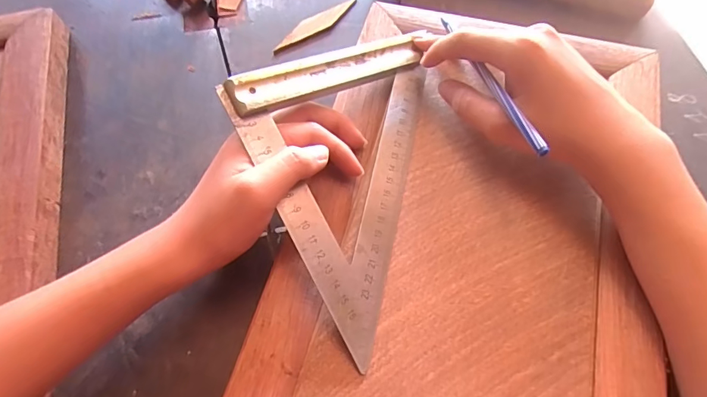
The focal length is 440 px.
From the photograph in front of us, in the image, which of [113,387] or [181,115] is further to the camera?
[181,115]

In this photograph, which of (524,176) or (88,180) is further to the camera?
(88,180)

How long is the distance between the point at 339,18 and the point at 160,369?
0.34 meters

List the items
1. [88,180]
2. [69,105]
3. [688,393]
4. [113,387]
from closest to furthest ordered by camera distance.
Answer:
[688,393] < [113,387] < [88,180] < [69,105]

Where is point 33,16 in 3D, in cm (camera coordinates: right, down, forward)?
(-28.6, -16.3, 39.6)

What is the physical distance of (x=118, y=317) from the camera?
25.1 centimetres

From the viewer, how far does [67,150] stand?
1.199 ft

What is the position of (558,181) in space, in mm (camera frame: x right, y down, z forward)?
(141, -12, 304)

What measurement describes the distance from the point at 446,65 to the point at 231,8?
0.741ft

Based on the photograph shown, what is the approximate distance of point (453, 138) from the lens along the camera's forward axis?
32.7 centimetres

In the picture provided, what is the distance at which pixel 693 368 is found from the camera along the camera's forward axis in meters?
0.24

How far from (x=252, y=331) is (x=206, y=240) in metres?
0.06

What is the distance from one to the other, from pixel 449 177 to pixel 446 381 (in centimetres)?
13.3

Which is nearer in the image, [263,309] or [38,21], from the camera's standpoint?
[263,309]

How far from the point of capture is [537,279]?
278 millimetres

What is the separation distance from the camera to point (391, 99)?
330mm

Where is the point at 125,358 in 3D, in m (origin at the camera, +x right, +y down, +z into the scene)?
(-0.149, 0.105, 0.289)

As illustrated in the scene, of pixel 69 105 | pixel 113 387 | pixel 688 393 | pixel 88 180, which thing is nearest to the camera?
pixel 688 393

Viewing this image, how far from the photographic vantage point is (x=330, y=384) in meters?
0.25

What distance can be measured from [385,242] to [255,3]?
293 mm

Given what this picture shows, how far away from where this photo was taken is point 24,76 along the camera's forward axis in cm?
36.4

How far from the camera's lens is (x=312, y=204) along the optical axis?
10.79 inches

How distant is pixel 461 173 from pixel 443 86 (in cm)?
6.7
